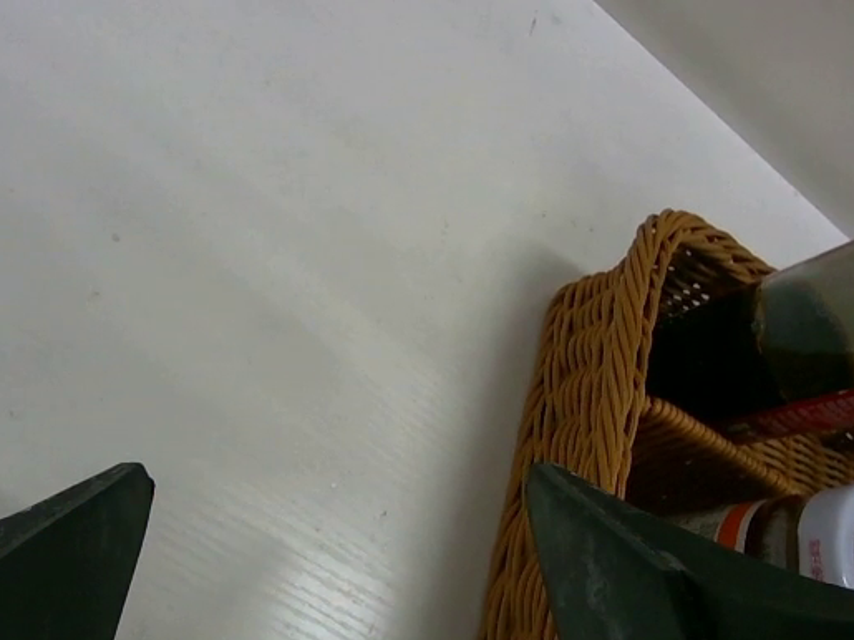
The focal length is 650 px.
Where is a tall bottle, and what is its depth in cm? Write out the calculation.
Position in the image: (790, 355)
Opposite edges: (762, 280), (823, 431)
Size in the image = sqrt((823 - 762)^2 + (431 - 280)^2) = 163 px
True size ≈ 6.0 cm
Distance = focal length * true size / size in the image = 650 * 6.0 / 163 = 23.9 cm
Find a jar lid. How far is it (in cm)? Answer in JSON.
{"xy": [849, 523], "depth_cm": 19.4}
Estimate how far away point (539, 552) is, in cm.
14.2
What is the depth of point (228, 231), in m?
0.250
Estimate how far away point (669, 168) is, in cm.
39.0
